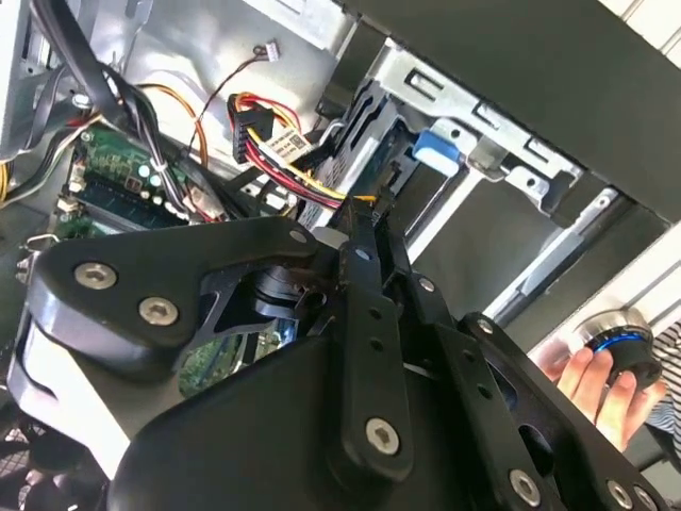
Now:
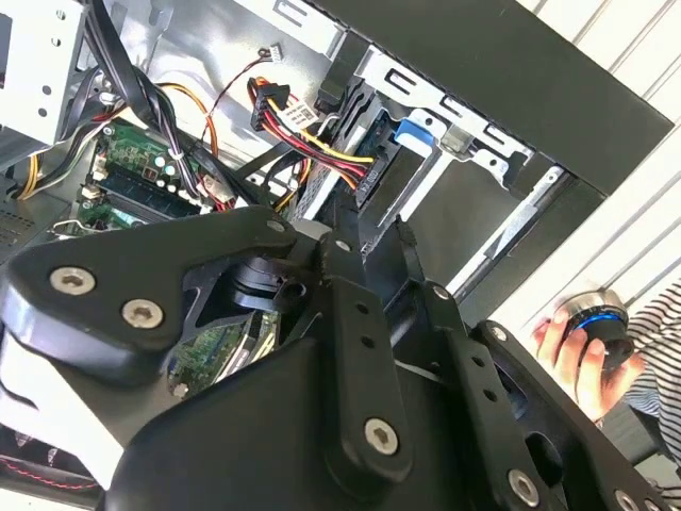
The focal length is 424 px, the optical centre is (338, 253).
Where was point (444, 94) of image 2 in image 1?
[477, 101]
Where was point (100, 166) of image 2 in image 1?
[78, 175]
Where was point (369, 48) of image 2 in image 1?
[386, 42]
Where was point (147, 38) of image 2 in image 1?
[124, 33]
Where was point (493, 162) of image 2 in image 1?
[530, 182]
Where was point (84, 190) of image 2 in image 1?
[60, 201]
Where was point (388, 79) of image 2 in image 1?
[409, 82]
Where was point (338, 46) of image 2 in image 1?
[347, 40]
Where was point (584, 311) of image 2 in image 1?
[606, 331]
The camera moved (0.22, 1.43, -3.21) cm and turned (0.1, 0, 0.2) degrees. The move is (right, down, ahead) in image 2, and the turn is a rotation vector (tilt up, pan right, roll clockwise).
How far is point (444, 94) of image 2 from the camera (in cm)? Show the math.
Same point in image 1: (477, 101)
Lens distortion: small
With the camera's turn undone = (477, 101) rotated by (-0.1, 0, -0.2) degrees = (476, 101)
Disparity in x = 476 − 444 = 32 px
Pixels from centre = 476 − 338 = 138 px
Depth = (focal length × move right − pixels from centre × move ahead) / disparity = (424 × 0.22 − 138 × (-3.21)) / 32 = (93.28 − (-442.98)) / 32 = 536.26 / 32 = 16.8 cm
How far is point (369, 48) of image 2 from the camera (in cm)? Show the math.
Same point in image 1: (386, 42)
Lens distortion: small
With the camera's turn undone = (386, 42) rotated by (-0.1, 0, -0.2) degrees = (385, 43)
Disparity in x = 385 − 369 = 16 px
Pixels from centre = 385 − 338 = 47 px
Depth = (focal length × move right − pixels from centre × move ahead) / disparity = (424 × 0.22 − 47 × (-3.21)) / 16 = (93.28 − (-150.87)) / 16 = 244.15 / 16 = 15.3 cm
